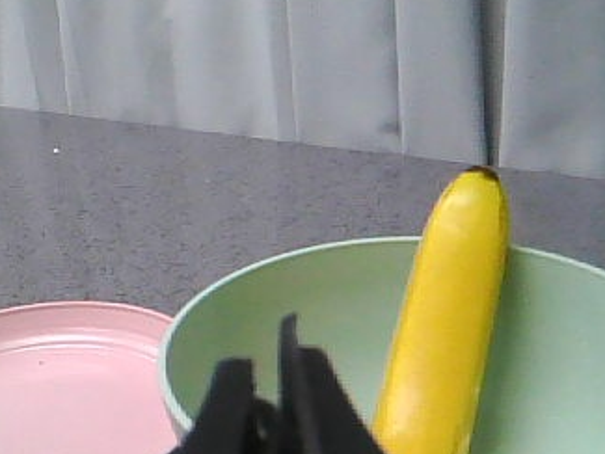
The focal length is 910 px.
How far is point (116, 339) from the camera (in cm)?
53.4
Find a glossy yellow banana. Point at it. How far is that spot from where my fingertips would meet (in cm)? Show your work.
Where the fingertips would meet: pixel (280, 425), depth ≈ 11.7 cm
Glossy yellow banana: pixel (421, 427), depth ≈ 36.7 cm
Ahead = object depth - fingertip depth = 36.7 - 11.7 = 25.0 cm
Right of the fingertips ≈ 6.3 cm
Down from the fingertips ≈ 6.9 cm
Total distance = sqrt(ahead^2 + right^2 + down^2) = sqrt(25.0^2 + 6.3^2 + 6.9^2) = 26.7 cm
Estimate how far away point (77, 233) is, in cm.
73.9
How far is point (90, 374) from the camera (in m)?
0.51
